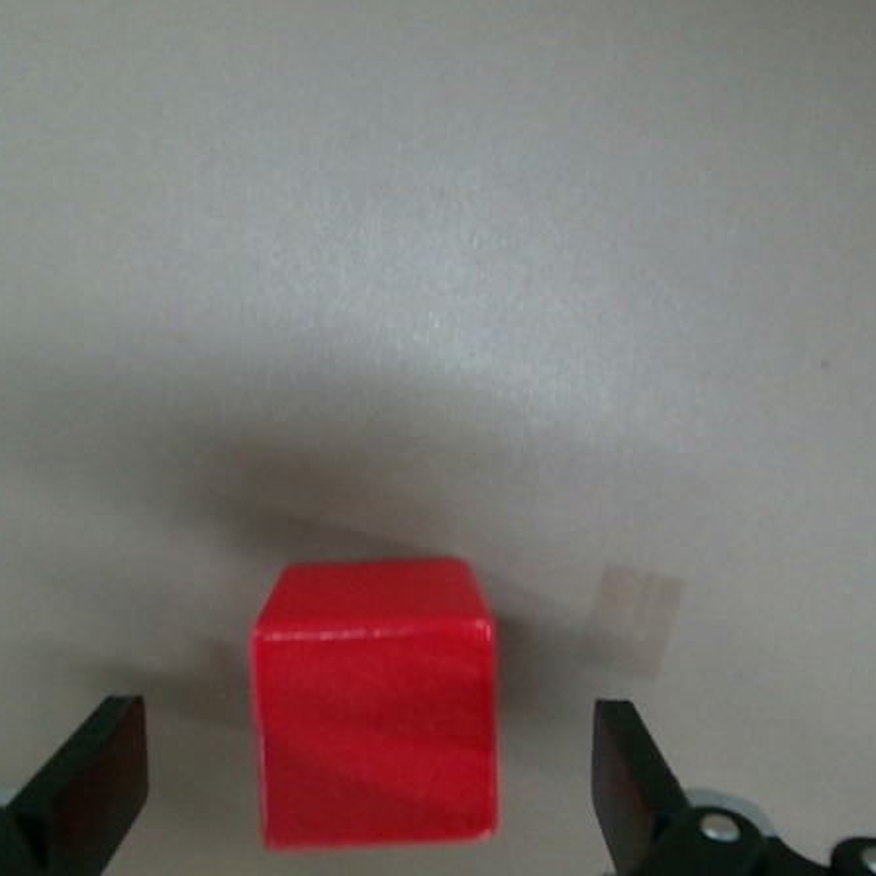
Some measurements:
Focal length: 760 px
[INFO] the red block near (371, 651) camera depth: 14.7 cm
